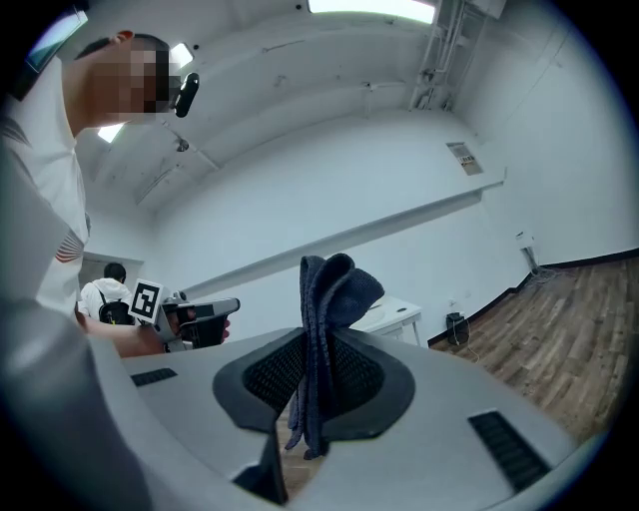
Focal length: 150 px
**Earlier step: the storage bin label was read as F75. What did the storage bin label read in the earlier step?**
F75

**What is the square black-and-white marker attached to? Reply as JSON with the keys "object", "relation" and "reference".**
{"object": "square black-and-white marker", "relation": "on", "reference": "handheld device"}

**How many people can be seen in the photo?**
Two people

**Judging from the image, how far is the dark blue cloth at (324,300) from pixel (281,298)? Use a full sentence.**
distance from the dark blue cloth at (324,300) to pixel (281,298) is roughly 1.63 meters

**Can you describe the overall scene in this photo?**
A gripper holds a folded dark cloth in the middle of a mostly bare room with white walls and a wood-look floor. On the left, a person in a white top with a blurred face holds a handheld device, and another person with a black backpack is further back. A white table stands near the far wall.

